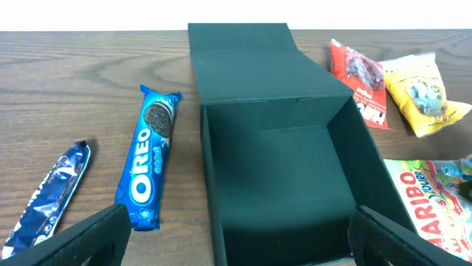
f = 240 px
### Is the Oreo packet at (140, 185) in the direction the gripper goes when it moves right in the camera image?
No

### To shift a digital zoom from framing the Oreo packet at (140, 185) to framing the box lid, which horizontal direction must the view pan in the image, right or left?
Right

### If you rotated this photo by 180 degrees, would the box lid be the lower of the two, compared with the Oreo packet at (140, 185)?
Yes

